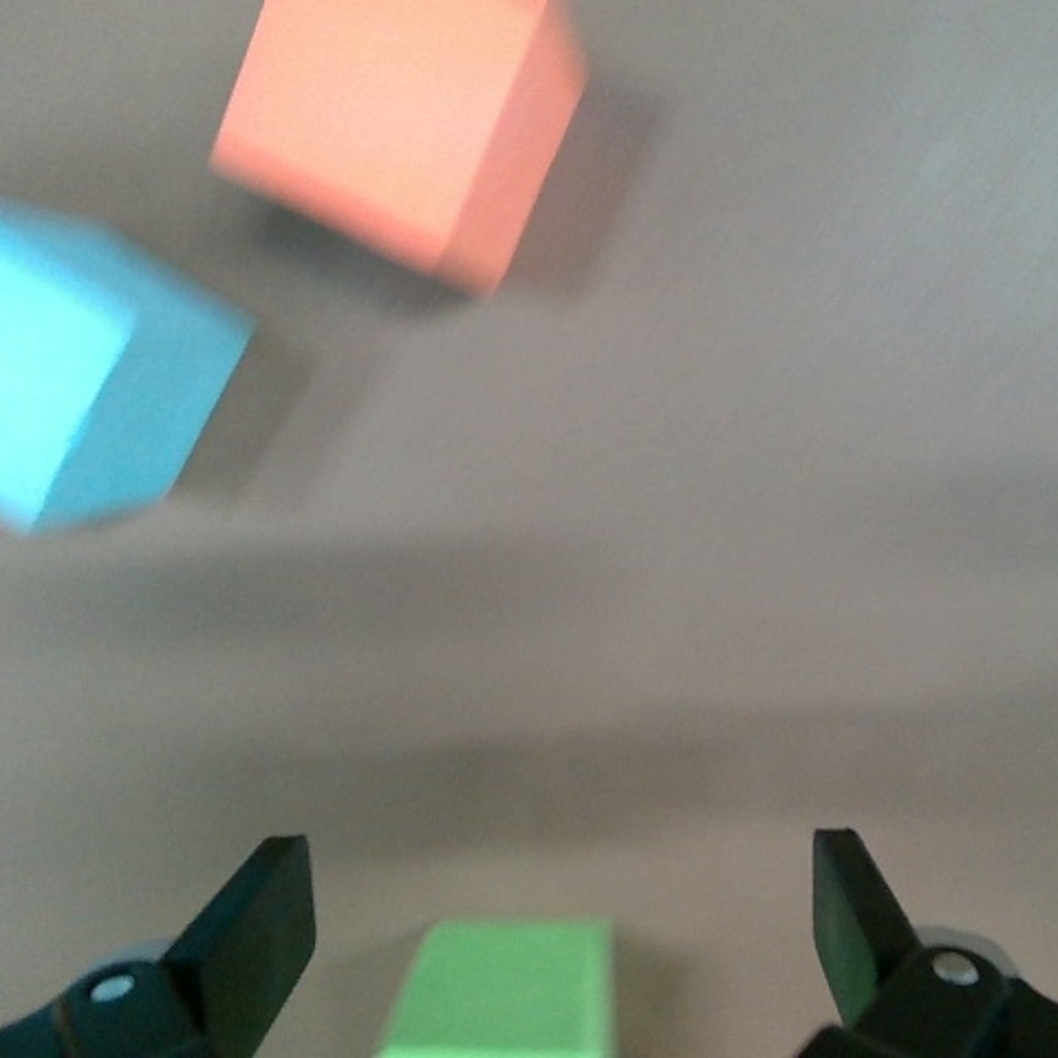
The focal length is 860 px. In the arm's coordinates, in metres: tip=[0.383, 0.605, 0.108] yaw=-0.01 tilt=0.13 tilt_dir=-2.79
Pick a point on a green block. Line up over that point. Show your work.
Green block: at (508, 986)
Spot straight below the gripper: (629, 660)
Error right in the image ≈ -0.033 m
Error up in the image ≈ -0.089 m
Image right, in the arm's axes = (cos(yaw), sin(yaw)) = (cos(-0.01), sin(-0.01)) = (1.000, -0.010)
Image up, in the arm's axes = (-sin(yaw), cos(yaw)) = (0.010, 1.000)
Move = error right · image right + error up · image up = -0.033 · (1.000, -0.010) + (-0.089) · (0.010, 1.000) = (-0.034, -0.089) m
New position = tip + move = (0.383, 0.605) + (-0.034, -0.089) = (0.349, 0.516) m
Length of the move = √((-0.034)² + (-0.089)²) = 0.095 m
Lined up to begin with (within 0.02 m)? 0.095 ≥ 0.02, so no
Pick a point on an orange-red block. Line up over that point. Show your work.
Orange-red block: at (400, 120)
Spot straight below the gripper: (629, 660)
Error right in the image ≈ -0.042 m
Error up in the image ≈ 0.147 m
Image right, in the arm's axes = (cos(yaw), sin(yaw)) = (cos(-0.01), sin(-0.01)) = (1.000, -0.010)
Image up, in the arm's axes = (-sin(yaw), cos(yaw)) = (0.010, 1.000)
Move = error right · image right + error up · image up = -0.042 · (1.000, -0.010) + 0.147 · (0.010, 1.000) = (-0.041, 0.147) m
New position = tip + move = (0.383, 0.605) + (-0.041, 0.147) = (0.342, 0.752) m
Length of the move = √((-0.041)² + 0.147²) = 0.153 m
Lined up to begin with (within 0.02 m)? 0.153 ≥ 0.02, so no
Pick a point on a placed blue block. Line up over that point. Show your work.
Placed blue block: at (71, 364)
Spot straight below the gripper: (629, 660)
Error right in the image ≈ -0.113 m
Error up in the image ≈ 0.094 m
Image right, in the arm's axes = (cos(yaw), sin(yaw)) = (cos(-0.01), sin(-0.01)) = (1.000, -0.010)
Image up, in the arm's axes = (-sin(yaw), cos(yaw)) = (0.010, 1.000)
Move = error right · image right + error up · image up = -0.113 · (1.000, -0.010) + 0.094 · (0.010, 1.000) = (-0.112, 0.095) m
New position = tip + move = (0.383, 0.605) + (-0.112, 0.095) = (0.271, 0.700) m
Length of the move = √((-0.112)² + 0.095²) = 0.147 m
Lined up to begin with (within 0.02 m)? 0.147 ≥ 0.02, so no
